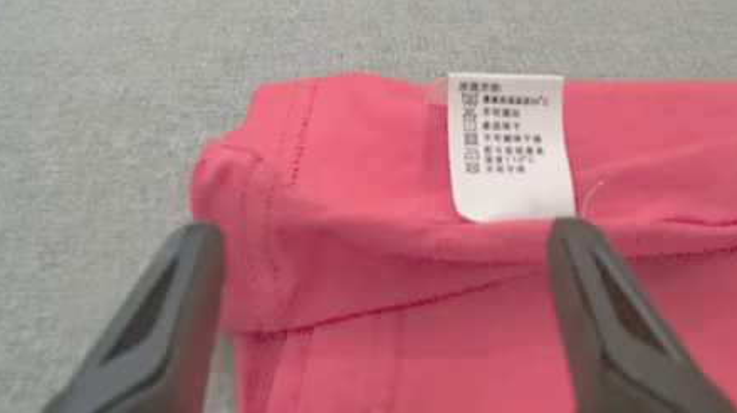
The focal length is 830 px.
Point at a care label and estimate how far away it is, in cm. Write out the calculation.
Location: (507, 146)
Edge pixels: (505, 74), (514, 220)
Span in the image = √((514 - 505)² + (220 - 74)²) = 146 px
Real span ≈ 3.3 cm
Depth = focal length × real span / span in the image = 830 × 3.3 / 146 = 18.8 cm
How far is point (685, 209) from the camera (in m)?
0.183
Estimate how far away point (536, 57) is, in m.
0.266
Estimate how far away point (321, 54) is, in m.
0.268
